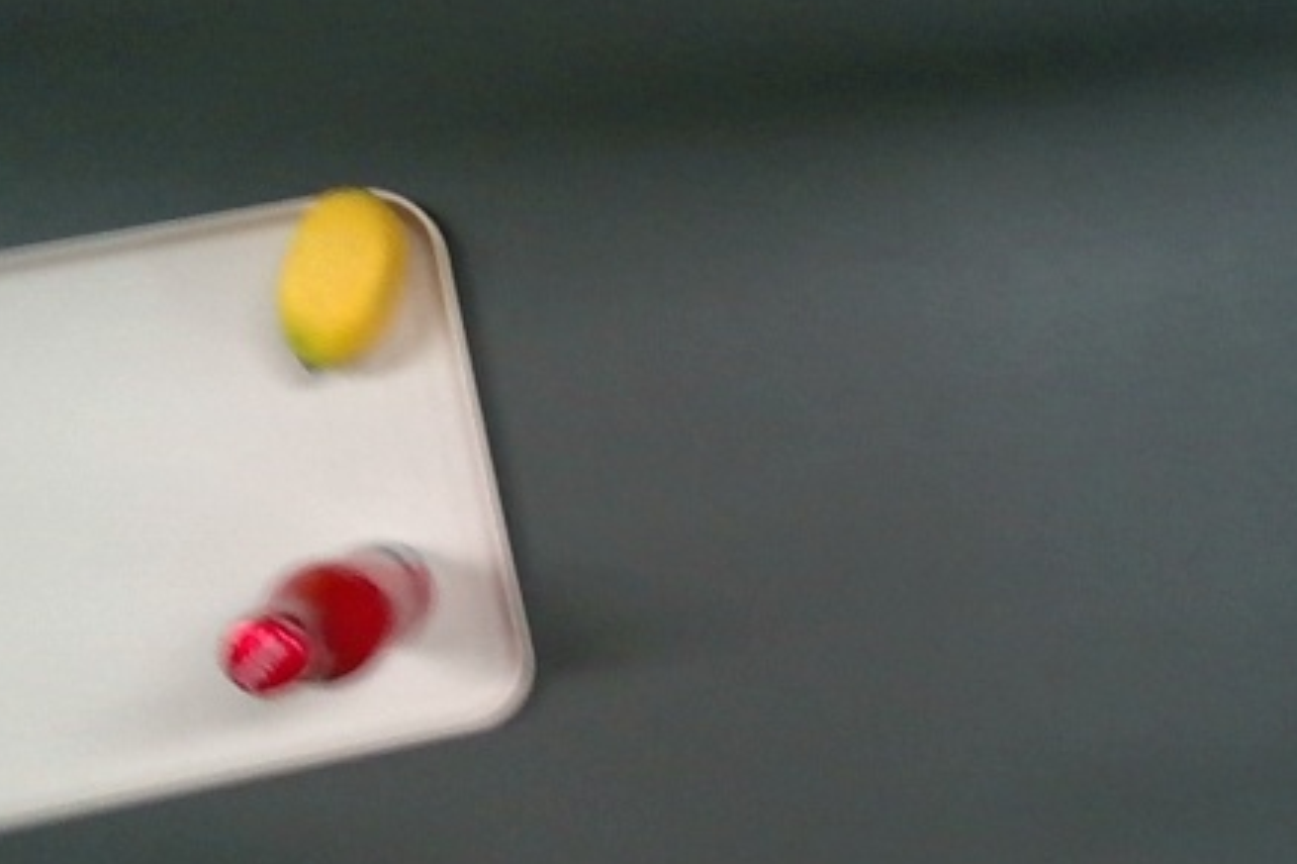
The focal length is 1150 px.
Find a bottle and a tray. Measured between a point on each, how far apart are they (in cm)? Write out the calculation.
Bottle: pixel (333, 616), depth ≈ 45.6 cm
Tray: pixel (48, 458), depth ≈ 55.4 cm
Offset in the image plane ≈ 18.8 cm
Depth offset = 55.4 − 45.6 = 9.8 cm
Distance = √(offset in the image plane² + depth offset²) = √(18.8² + 9.8²) = 21.2 cm
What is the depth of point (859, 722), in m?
0.605
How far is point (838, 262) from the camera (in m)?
0.584
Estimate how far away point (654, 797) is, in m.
0.598
